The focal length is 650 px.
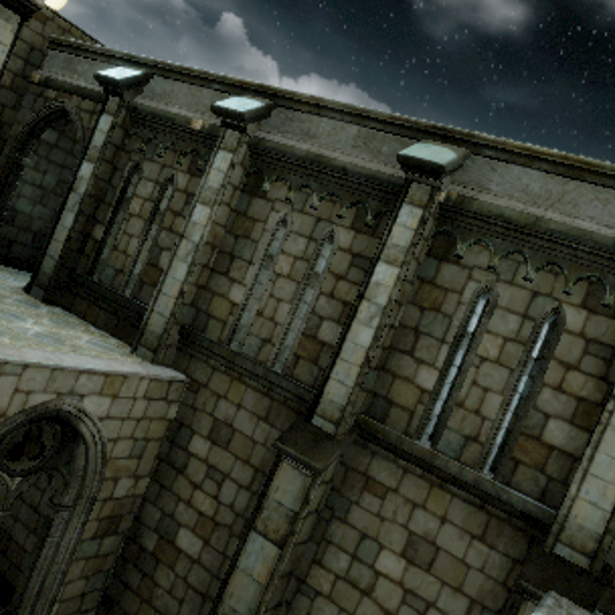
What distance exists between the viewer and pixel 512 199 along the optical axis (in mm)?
8980

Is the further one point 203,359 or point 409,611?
point 203,359

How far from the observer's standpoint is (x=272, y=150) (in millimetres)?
10970

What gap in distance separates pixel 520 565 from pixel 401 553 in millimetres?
1631

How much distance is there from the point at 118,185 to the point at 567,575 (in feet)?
34.1

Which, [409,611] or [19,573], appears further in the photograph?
[19,573]

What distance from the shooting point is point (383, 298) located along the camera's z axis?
30.9ft

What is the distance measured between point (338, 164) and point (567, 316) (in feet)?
13.8

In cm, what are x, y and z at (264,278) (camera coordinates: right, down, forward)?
(-73, -51, 1121)

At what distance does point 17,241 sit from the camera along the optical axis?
15.6 metres

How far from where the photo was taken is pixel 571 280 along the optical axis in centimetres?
855

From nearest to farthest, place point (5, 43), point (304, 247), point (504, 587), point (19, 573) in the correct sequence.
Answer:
1. point (504, 587)
2. point (5, 43)
3. point (304, 247)
4. point (19, 573)

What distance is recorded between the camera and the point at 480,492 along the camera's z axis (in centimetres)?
859

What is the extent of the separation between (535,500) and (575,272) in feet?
10.1

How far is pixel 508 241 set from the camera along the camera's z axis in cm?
905

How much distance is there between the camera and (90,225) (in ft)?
42.9

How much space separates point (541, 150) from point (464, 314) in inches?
98.1

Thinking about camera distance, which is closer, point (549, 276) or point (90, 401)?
point (549, 276)

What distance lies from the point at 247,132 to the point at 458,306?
15.5ft

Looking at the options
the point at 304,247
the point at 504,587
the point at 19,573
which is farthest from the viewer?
the point at 19,573

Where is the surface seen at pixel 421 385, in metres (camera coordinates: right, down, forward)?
(1.68, 1.13, 9.34)

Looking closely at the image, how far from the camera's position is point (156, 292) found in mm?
11478

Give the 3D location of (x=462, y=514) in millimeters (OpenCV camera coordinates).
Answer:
(2117, 2810, 8708)
